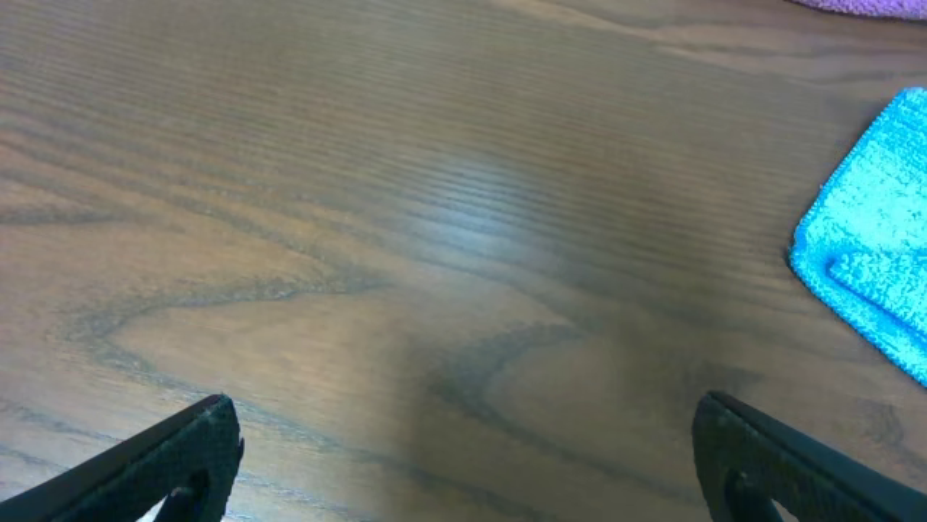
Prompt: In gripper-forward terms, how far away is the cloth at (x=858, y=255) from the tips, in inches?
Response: 5 inches

